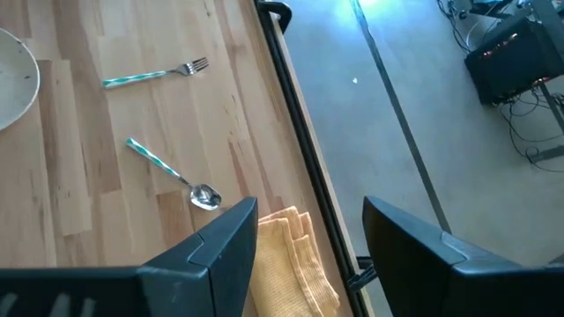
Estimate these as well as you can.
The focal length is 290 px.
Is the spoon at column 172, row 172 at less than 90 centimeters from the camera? yes
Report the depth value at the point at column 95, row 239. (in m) Estimated at 0.401 meters.
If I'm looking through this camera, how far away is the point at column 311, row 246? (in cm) Looks like 49.8 centimeters.
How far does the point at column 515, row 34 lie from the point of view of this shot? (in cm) It's 215.6 centimeters away.
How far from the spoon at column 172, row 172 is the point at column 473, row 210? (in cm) Looks like 216.7 centimeters.
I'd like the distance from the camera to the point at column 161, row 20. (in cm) Somewhere near 55.2 centimeters.
